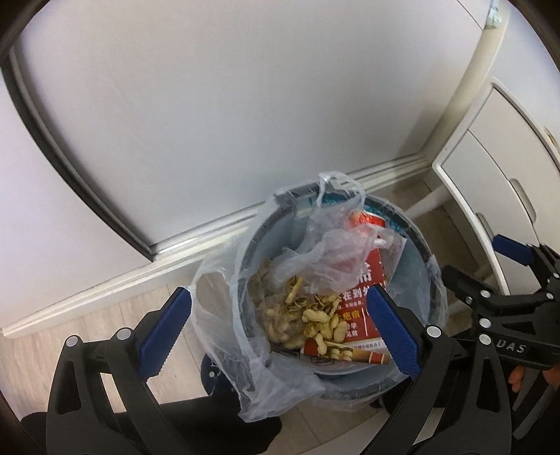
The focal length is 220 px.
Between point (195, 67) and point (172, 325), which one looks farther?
point (195, 67)

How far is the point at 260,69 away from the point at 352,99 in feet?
0.614

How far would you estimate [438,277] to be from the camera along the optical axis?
0.207m

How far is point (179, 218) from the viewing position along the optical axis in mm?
397

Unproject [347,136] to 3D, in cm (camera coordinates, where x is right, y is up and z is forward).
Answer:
(14.5, 19.0, 40.3)

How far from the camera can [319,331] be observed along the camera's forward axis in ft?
0.726

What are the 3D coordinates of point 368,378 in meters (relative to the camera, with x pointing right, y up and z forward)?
(0.094, -0.157, 0.168)

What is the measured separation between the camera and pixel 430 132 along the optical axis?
0.534 meters

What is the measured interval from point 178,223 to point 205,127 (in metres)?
0.225

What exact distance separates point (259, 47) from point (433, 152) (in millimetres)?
713

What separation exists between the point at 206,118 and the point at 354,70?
237 millimetres

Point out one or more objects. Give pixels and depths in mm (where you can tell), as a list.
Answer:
- round grey bin [425, 252]: 228 mm
- pale wall panel [245, 105]: 253 mm
- red printed leaflet [371, 277]: 213 mm
- thin clear liner [217, 315]

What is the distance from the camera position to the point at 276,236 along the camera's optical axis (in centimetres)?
25.3

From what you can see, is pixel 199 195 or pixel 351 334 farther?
pixel 199 195

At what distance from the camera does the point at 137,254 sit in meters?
0.367

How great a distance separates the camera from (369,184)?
569 mm

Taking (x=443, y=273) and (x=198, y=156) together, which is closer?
(x=443, y=273)

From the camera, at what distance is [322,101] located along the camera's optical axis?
298mm
